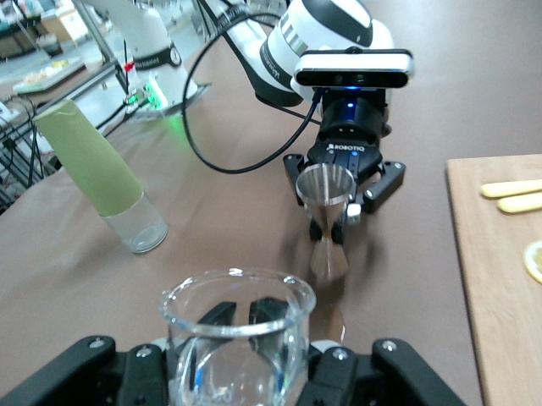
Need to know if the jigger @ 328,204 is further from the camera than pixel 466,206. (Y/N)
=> N
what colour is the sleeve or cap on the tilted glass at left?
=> It's light green.
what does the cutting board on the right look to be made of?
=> Wood, by the look of it.
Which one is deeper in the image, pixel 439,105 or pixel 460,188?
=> pixel 439,105
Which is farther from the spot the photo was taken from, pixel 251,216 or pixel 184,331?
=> pixel 251,216
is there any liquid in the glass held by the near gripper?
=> No, that glass looks empty.
